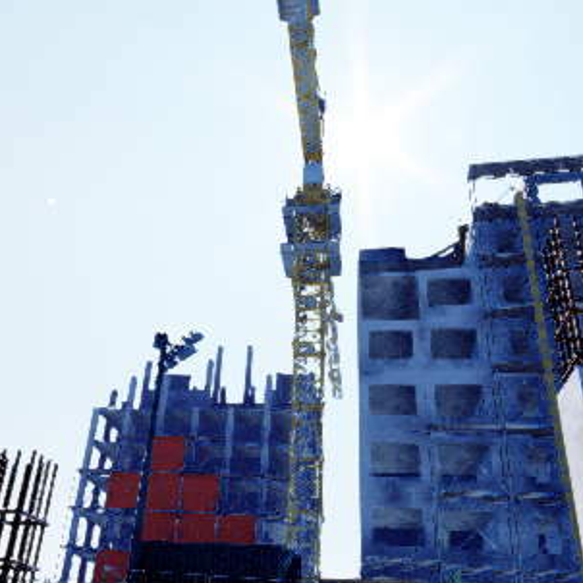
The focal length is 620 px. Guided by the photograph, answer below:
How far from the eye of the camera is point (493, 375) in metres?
40.3

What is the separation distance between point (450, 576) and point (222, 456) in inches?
1257

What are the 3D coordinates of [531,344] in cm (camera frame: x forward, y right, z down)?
(4143, 1496, 370)

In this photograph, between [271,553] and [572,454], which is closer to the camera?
[572,454]

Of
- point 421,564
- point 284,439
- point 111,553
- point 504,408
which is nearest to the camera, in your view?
point 421,564

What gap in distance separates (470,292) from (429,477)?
15389mm

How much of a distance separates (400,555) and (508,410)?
1117cm

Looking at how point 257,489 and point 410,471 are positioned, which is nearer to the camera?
point 410,471

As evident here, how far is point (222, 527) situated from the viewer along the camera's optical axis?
57.8 meters

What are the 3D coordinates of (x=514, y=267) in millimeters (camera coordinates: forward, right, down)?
(44727, 14803, -1278)

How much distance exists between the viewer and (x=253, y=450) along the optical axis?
65.6 meters

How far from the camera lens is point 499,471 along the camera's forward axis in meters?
37.1

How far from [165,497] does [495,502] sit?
35.4 m

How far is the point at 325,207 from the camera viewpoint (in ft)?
204

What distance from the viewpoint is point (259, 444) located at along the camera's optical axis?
64439 mm

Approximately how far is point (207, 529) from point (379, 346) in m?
26.8

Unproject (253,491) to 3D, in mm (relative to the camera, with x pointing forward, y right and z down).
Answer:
(64814, -4269, 21844)

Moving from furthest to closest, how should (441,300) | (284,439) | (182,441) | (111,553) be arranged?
(284,439)
(182,441)
(111,553)
(441,300)

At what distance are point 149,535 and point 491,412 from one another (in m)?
36.3

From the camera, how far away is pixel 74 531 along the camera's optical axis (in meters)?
60.6

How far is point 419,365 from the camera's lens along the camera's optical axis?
41366mm

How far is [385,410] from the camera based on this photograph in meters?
45.9

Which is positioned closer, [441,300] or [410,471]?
[410,471]
